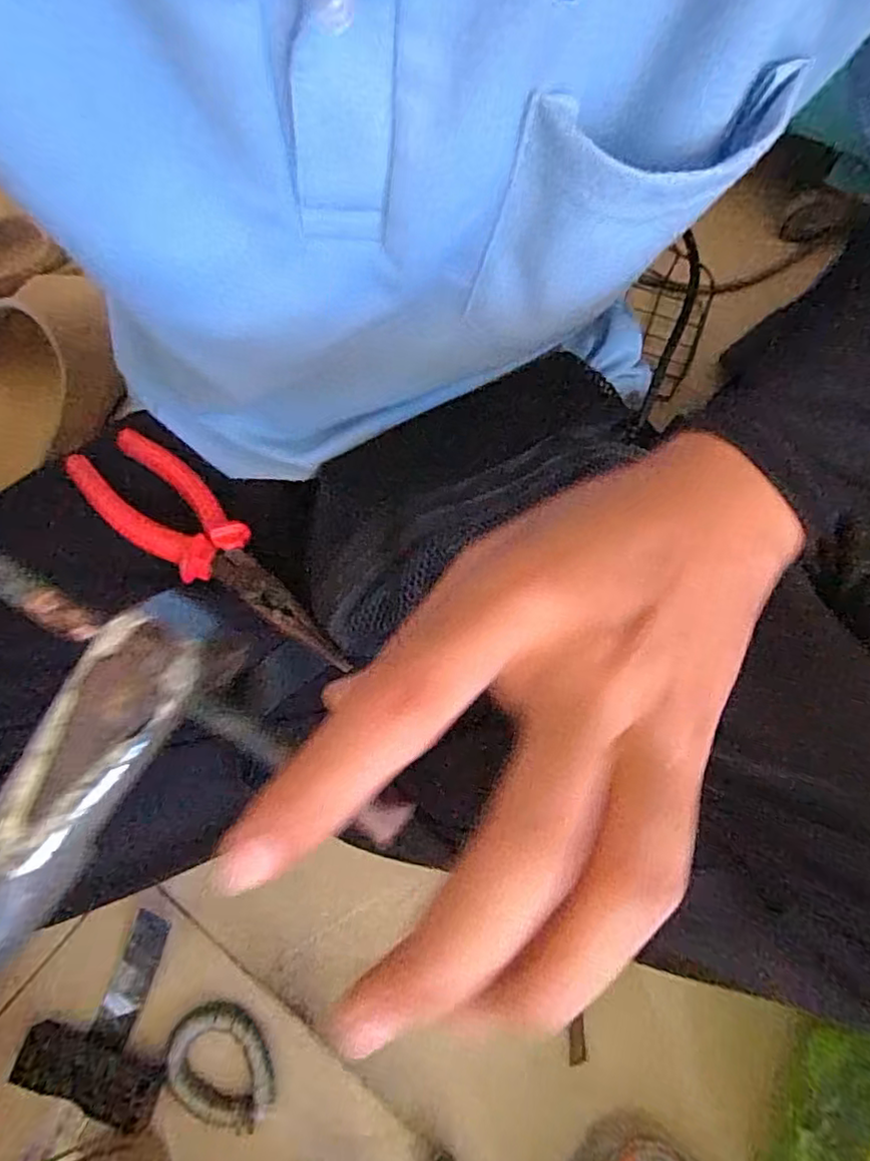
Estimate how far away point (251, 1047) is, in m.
0.39
